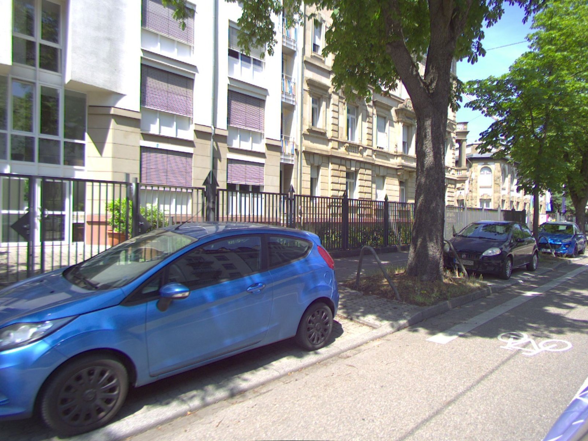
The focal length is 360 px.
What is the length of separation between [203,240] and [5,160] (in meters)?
11.3

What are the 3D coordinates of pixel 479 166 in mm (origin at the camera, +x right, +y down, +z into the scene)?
(20486, -5754, 40368)

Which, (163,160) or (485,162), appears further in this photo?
(485,162)

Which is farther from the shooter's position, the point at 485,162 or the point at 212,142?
the point at 485,162

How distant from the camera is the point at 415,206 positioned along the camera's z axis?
7787 mm

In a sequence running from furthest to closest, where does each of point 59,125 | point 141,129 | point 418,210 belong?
point 141,129, point 59,125, point 418,210

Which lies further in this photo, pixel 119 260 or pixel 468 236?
pixel 468 236

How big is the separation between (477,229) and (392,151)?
14211 millimetres

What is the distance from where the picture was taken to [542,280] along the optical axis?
9305mm

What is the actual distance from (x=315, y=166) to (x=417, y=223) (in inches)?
508

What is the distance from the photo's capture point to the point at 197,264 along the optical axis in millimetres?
4806

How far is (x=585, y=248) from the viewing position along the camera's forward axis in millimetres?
16857

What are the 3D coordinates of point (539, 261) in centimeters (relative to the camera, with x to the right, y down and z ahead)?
(762, 123, 1135)

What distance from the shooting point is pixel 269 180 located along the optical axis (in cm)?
1770

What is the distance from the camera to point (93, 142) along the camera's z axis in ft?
41.7

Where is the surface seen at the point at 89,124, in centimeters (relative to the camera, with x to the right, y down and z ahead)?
(-713, -325, 1271)

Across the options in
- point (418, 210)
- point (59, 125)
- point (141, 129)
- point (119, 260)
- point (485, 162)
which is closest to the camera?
point (119, 260)

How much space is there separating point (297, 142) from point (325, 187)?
10.3 feet

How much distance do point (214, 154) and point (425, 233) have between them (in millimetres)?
10532

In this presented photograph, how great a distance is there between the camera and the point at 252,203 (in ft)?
56.4

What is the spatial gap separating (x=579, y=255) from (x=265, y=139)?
14.6 meters

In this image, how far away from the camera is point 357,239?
15852mm

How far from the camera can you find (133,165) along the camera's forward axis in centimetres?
1332
